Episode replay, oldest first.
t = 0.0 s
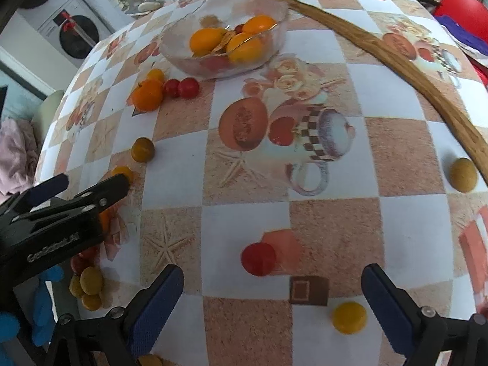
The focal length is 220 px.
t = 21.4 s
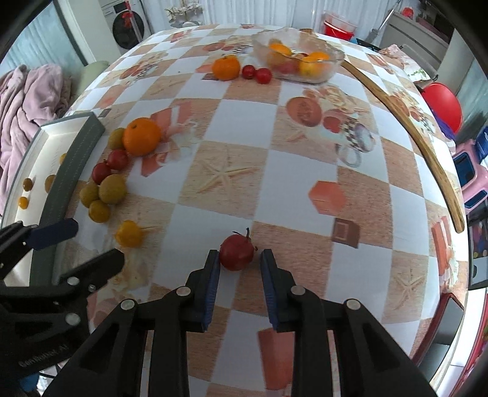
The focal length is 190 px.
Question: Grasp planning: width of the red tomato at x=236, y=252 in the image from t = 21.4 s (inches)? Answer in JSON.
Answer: {"value_in": 0.9}

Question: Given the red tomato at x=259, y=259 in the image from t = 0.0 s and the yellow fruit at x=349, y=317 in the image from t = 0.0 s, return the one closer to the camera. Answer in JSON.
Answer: {"value": "yellow fruit"}

